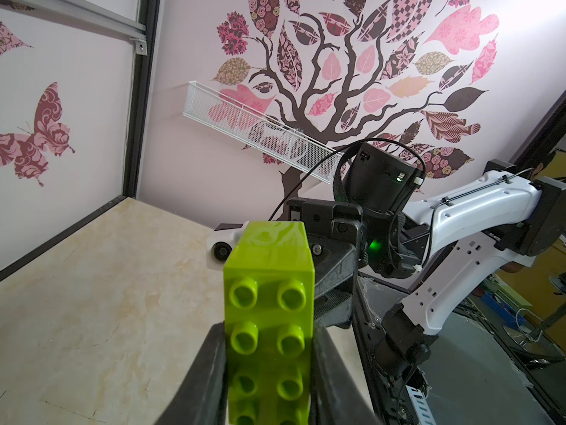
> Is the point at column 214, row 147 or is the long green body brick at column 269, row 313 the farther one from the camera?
point at column 214, row 147
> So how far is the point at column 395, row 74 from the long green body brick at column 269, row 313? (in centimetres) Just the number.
74.4
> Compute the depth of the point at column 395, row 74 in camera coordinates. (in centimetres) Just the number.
64.7
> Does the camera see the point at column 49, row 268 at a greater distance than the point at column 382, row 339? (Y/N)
N
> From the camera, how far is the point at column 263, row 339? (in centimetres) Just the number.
8.3
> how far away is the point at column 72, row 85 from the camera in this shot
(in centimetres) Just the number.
43.9
